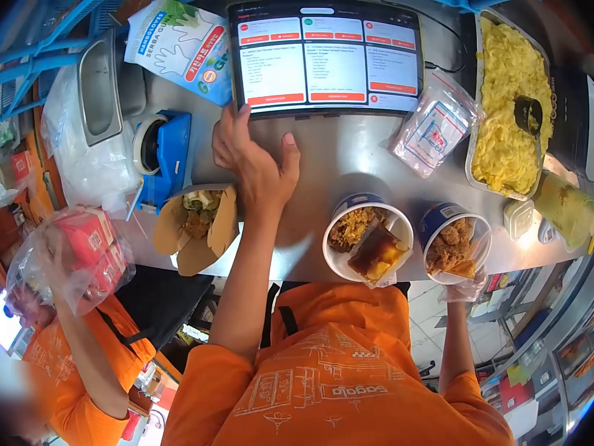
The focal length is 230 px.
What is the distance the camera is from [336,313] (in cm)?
44.4

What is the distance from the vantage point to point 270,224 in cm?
32.5

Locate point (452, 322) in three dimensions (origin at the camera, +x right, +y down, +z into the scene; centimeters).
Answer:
(32.0, 20.2, 35.5)

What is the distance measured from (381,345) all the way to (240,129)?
0.416 meters

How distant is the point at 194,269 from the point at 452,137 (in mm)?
412

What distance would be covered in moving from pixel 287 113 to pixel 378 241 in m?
0.200

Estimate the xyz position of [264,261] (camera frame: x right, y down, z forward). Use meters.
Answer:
(-0.049, 0.058, 0.334)

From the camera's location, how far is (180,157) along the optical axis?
31.4 cm

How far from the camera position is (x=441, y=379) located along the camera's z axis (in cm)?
31.9

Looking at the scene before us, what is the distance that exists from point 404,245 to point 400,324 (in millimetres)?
267

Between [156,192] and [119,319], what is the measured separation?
0.439m

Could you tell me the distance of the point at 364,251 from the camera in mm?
303

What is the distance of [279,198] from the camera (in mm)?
311

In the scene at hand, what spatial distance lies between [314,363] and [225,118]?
34.9 centimetres

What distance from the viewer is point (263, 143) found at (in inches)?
14.40

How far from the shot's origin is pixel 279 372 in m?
0.260

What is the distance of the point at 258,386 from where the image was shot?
0.766ft

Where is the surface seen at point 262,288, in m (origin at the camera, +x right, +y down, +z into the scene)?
(-0.052, 0.100, 0.336)
